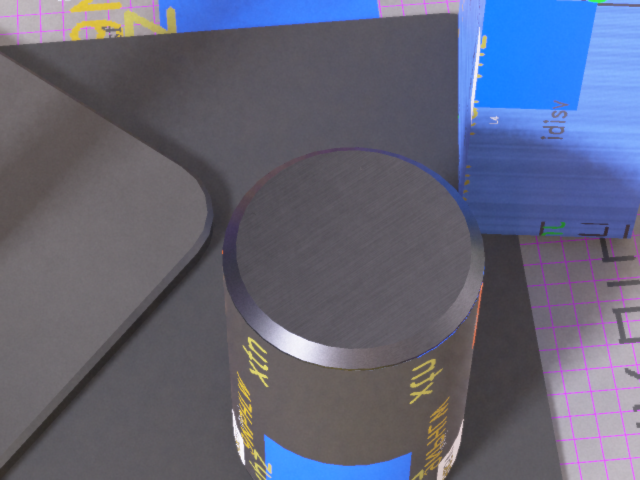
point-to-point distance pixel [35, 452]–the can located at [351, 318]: 15.0 cm.
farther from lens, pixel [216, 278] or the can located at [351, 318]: Pixel [216, 278].
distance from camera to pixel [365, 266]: 54.3 cm.
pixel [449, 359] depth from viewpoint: 55.0 cm.
